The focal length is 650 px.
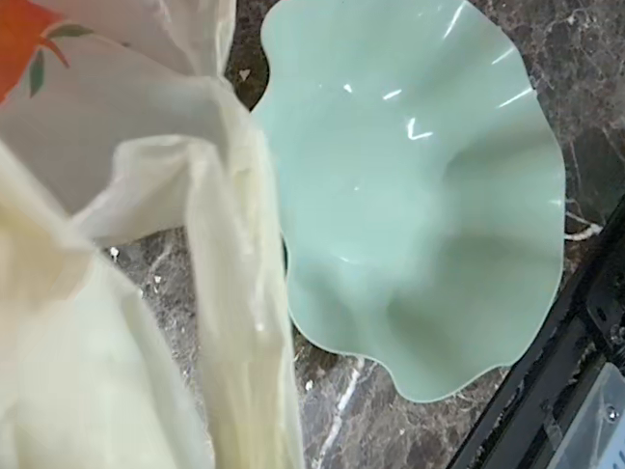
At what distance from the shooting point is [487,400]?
457 mm

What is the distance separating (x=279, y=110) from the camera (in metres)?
0.372

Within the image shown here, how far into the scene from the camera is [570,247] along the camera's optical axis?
52.5 cm

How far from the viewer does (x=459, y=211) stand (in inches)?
17.31

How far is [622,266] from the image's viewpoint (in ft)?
1.770

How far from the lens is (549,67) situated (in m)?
0.545

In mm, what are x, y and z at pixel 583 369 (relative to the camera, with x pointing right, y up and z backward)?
(187, -85, -513)

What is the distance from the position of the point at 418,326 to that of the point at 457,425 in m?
0.083

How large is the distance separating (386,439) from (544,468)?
130mm

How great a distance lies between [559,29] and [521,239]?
0.747 ft

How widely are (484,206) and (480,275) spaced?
43 millimetres

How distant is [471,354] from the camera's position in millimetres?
377

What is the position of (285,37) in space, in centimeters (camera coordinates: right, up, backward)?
(-1.6, 9.9, -33.7)

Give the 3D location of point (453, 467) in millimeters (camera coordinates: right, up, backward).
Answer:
(81, -129, -433)

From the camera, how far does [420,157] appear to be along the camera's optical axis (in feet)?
1.443

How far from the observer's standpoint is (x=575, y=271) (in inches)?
20.67

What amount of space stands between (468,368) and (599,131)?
0.953ft
